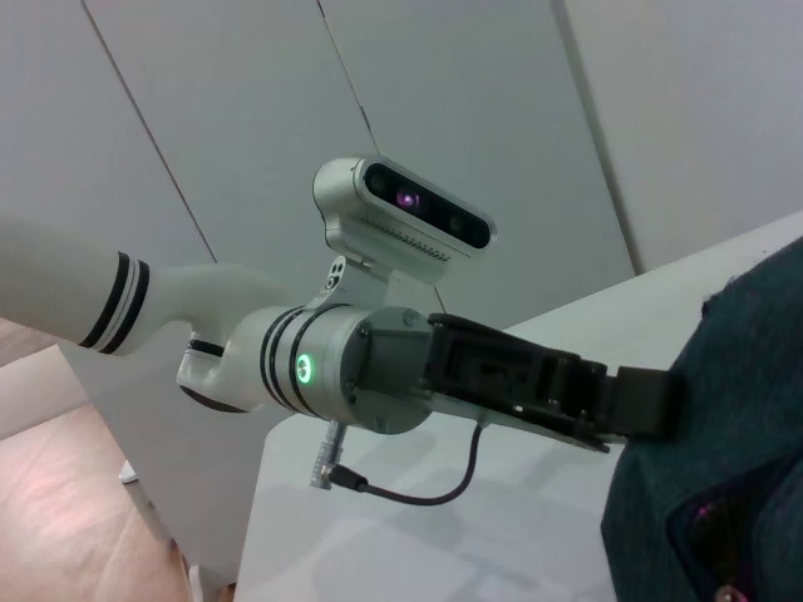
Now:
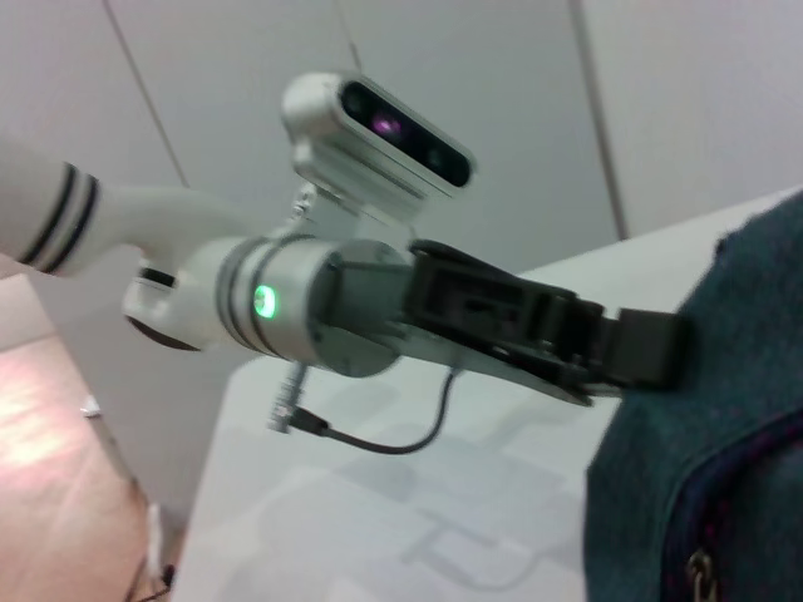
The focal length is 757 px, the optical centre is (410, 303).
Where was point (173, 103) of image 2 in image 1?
[198, 176]
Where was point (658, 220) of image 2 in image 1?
[672, 255]
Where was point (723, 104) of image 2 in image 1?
[725, 143]
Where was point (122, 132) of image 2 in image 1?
[151, 207]
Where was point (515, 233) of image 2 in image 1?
[533, 277]
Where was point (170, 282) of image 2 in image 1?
[219, 353]
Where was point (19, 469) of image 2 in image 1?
[59, 539]
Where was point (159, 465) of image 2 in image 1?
[198, 527]
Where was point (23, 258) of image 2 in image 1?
[85, 342]
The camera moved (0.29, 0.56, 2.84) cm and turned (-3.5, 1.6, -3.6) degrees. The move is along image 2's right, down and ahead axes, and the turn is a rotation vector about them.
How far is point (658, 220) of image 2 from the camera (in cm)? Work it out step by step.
In image 1: (672, 255)
Lens distortion: small
Without the rotation = (672, 255) rotated by (3.5, -1.6, 3.6) degrees = (654, 225)
Shift in y = 225 - 220 = 5 px, too small to triangulate
Depth ≈ 110.2 cm
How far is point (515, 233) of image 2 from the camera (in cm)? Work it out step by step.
In image 1: (533, 277)
Lens distortion: small
Without the rotation = (533, 277) rotated by (3.5, -1.6, 3.6) degrees = (515, 238)
Shift in y = 238 - 233 = 5 px, too small to triangulate
Depth ≈ 120.3 cm
